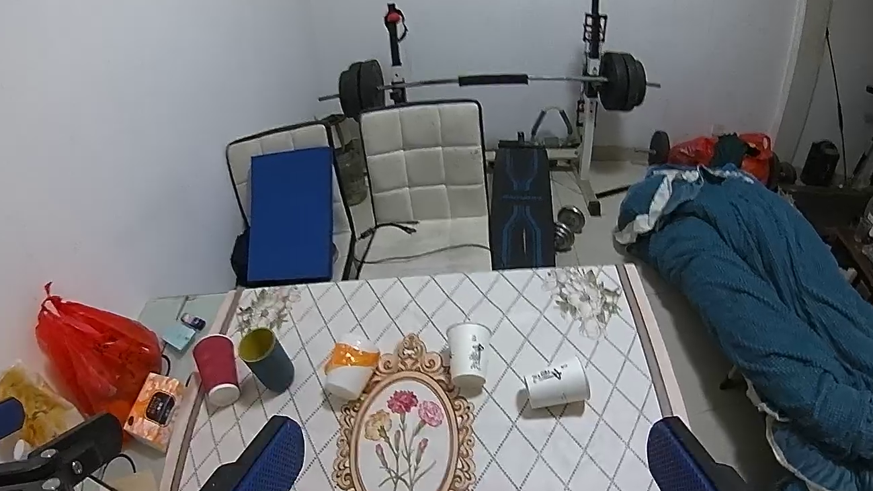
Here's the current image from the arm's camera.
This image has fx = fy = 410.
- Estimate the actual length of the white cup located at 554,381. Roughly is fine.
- about 4 in
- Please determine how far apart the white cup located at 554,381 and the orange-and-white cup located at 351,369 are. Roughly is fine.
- about 12 in
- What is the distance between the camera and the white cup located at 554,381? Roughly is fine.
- about 24 in
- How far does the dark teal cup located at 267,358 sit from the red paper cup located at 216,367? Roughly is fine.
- about 5 in
